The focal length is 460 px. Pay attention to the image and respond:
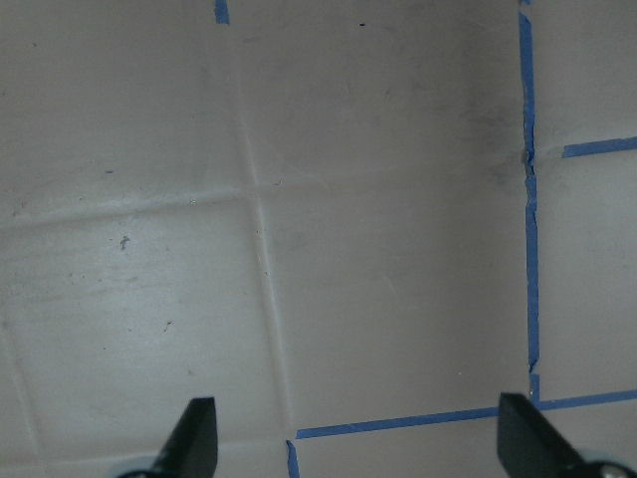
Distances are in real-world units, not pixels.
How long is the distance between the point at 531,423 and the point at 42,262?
41.8cm

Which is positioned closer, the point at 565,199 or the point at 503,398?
the point at 503,398

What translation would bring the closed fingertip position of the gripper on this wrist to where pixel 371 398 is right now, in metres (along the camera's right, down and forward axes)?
(0.037, 0.091, 0.274)

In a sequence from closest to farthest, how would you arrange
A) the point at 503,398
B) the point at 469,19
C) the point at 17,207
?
the point at 503,398 < the point at 469,19 < the point at 17,207

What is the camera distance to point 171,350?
426 mm

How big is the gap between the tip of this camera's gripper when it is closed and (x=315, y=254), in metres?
0.253

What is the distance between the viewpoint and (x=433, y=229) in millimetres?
404

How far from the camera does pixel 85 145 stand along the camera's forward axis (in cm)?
38.9

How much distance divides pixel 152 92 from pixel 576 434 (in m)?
0.500

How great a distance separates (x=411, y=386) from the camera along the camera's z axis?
1.419 feet

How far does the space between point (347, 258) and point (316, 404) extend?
14.5cm

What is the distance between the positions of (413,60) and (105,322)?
35.4 cm

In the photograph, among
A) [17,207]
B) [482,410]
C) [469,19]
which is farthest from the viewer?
[482,410]

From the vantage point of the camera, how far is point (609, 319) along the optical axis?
0.420 metres

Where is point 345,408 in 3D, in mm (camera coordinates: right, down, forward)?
(25, 159, 437)

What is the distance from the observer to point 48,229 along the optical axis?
1.324 ft

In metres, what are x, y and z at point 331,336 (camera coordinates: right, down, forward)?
(0.011, 0.087, 0.423)

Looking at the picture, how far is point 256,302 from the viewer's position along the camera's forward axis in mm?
417

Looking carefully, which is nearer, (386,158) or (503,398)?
(503,398)

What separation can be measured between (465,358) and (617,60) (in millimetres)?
284

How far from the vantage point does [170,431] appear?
1.485 feet

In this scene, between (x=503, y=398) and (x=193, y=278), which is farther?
(x=193, y=278)

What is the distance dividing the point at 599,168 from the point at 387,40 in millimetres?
212

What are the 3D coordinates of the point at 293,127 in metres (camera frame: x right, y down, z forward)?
(-0.022, -0.095, 0.388)

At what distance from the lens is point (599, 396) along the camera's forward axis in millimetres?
436

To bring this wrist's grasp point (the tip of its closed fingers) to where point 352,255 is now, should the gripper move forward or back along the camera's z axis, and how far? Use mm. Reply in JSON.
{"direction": "forward", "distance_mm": 248}

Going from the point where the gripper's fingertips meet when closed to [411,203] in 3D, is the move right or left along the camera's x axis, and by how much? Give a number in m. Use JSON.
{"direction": "right", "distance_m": 0.067}
